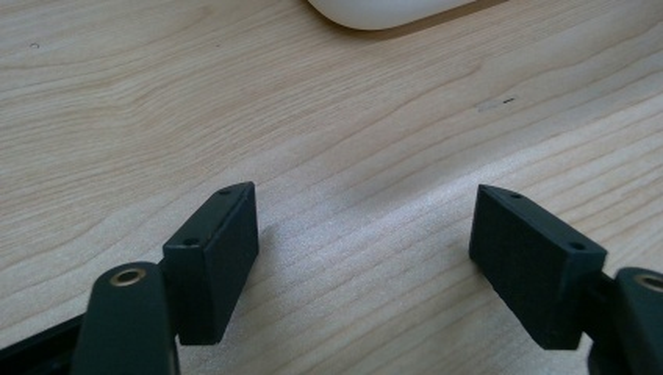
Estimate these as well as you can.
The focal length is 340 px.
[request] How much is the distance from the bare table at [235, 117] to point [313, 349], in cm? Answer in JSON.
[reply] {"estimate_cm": 8.9}
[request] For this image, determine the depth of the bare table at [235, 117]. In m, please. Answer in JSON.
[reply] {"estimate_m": 0.134}
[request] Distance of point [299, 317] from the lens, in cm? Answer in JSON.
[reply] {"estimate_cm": 9.8}
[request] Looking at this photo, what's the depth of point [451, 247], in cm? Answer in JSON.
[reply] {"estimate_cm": 10.8}
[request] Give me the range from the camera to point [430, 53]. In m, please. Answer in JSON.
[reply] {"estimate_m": 0.152}
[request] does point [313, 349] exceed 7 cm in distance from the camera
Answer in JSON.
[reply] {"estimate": true}
